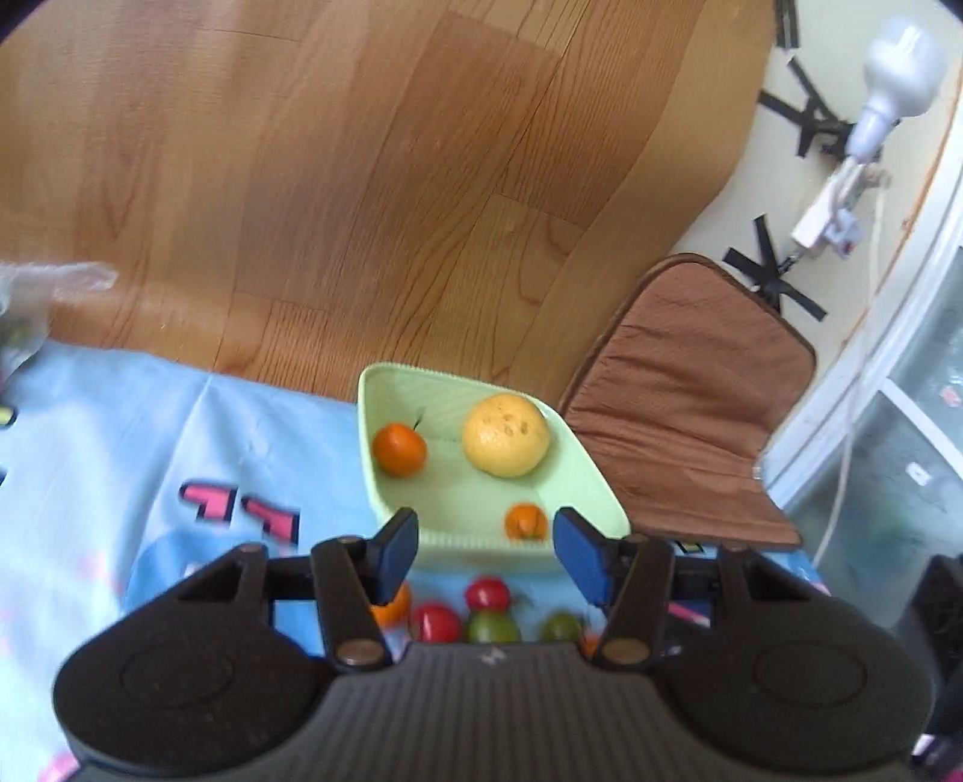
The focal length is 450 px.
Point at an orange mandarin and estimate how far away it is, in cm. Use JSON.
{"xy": [399, 449], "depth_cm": 28.8}
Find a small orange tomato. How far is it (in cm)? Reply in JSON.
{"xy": [525, 521], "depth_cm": 30.6}
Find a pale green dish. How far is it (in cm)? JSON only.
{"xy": [578, 476], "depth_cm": 33.8}
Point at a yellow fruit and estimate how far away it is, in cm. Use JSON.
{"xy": [506, 434], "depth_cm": 32.5}
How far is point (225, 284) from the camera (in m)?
0.32
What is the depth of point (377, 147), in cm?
27.0
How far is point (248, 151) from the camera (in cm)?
25.0
